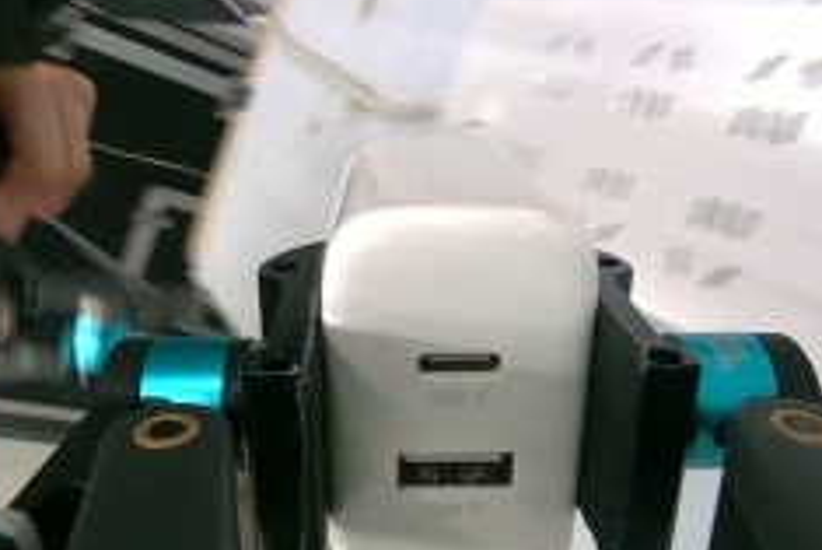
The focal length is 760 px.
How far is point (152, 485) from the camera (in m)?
0.067
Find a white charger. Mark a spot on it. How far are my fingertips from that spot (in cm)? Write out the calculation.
Where the fingertips would meet: pixel (422, 352), depth ≈ 11.2 cm
White charger: pixel (459, 264), depth ≈ 8.8 cm
Forward = object depth - fingertip depth = 8.8 - 11.2 = -2.4 cm
Right of the fingertips ≈ 0.2 cm
Down from the fingertips ≈ -1.1 cm
Distance = √(forward² + right² + down²) = √((-2.4)² + 0.2² + (-1.1)²) = 2.6 cm
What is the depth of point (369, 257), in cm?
8.8
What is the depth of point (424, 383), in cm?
9.2
